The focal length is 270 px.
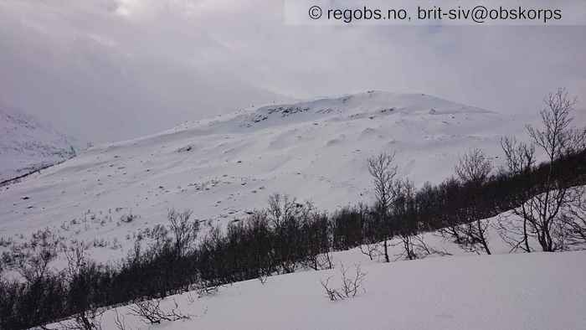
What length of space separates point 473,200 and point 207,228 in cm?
2479

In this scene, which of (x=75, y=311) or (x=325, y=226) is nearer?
(x=75, y=311)

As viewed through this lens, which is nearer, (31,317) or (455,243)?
(455,243)

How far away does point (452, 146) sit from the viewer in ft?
151

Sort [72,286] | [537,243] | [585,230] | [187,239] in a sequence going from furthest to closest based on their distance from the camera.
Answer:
[187,239]
[72,286]
[537,243]
[585,230]

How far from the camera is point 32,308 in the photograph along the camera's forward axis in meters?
18.0

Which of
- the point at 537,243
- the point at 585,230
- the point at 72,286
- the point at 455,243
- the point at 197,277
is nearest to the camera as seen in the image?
the point at 585,230

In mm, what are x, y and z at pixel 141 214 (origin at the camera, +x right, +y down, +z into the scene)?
(-18451, 6082, 32531)

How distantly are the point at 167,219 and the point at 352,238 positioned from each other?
835 inches

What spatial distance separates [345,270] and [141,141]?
241 feet

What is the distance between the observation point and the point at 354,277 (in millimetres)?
6328

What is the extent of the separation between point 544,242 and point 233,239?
20.0m

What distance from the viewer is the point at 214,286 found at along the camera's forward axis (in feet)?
27.5

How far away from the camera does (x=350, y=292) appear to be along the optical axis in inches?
199

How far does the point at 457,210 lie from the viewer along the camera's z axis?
1438 cm

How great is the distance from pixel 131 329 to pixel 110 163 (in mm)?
58261

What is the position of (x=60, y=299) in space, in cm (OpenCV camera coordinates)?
(-1638, 947, 1878)

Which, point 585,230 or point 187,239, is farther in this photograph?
point 187,239

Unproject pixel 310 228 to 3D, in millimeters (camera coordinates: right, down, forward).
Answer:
(1655, 6094, 25688)

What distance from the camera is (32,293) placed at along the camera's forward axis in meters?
18.2

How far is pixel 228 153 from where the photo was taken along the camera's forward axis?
5556cm

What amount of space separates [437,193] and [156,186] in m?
39.6

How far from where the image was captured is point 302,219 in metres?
28.6
